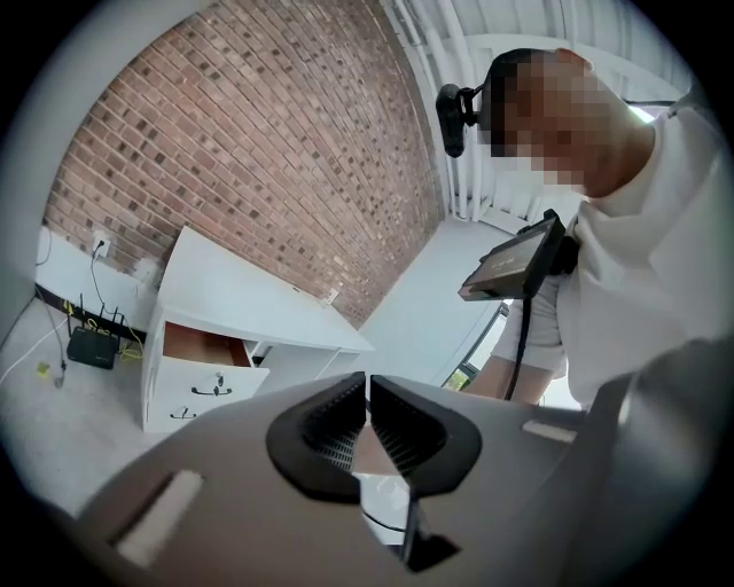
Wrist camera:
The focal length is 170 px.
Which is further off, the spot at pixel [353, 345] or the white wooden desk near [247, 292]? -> Of the spot at pixel [353, 345] and the white wooden desk near [247, 292], the one farther from the camera is the spot at pixel [353, 345].
